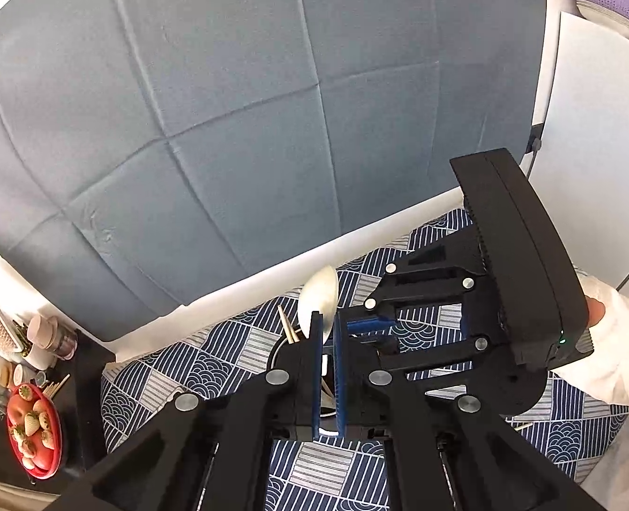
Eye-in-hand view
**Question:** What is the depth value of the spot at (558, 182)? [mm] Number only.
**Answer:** 595

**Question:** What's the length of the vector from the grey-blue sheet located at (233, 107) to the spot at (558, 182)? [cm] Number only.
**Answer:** 85.7

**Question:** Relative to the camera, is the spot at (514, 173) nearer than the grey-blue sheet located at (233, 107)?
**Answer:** yes

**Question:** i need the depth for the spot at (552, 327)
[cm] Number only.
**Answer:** 6.0

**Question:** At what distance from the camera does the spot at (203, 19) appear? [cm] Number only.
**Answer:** 22.2

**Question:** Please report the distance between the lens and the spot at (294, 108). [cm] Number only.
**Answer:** 34.4

